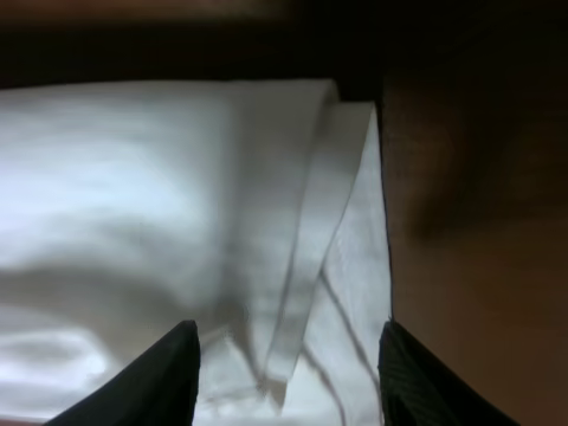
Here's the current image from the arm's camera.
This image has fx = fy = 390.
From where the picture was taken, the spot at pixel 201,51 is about 8.7 centimetres away.
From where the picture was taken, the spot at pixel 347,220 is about 10.6 centimetres away.
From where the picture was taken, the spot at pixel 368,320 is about 12.5 centimetres away.
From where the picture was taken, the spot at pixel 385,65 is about 8.2 centimetres away.
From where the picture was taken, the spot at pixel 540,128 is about 8.4 centimetres away.
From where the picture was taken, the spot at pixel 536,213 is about 9.7 centimetres away.
